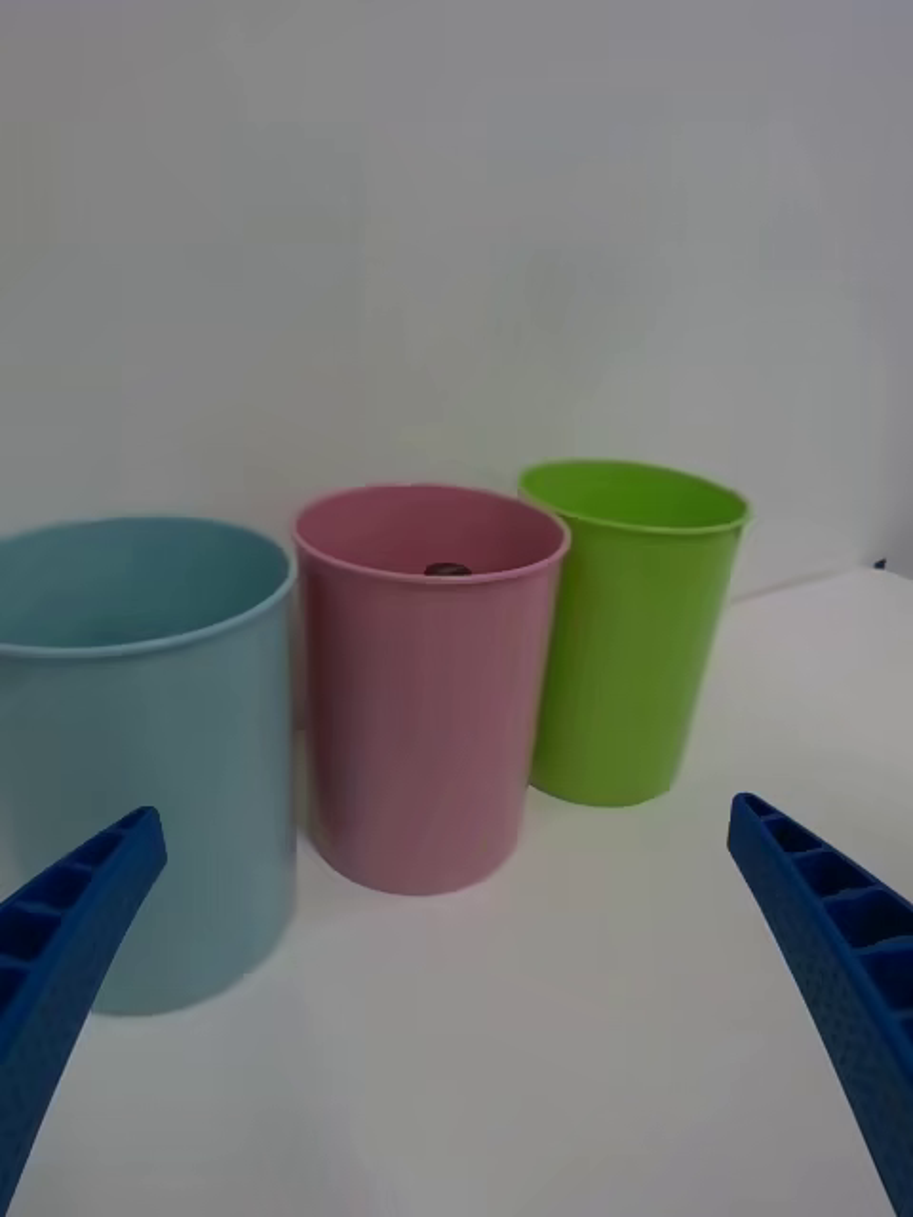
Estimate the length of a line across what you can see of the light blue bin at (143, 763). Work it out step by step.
Real size ≈ 26.6 cm
Opposite edges: (146, 520), (149, 1014)
Size in pixels = √((149 − 146)² + (1014 − 520)²) = 494 px
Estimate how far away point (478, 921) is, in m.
0.46
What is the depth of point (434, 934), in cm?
44.8
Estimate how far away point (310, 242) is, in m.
0.47
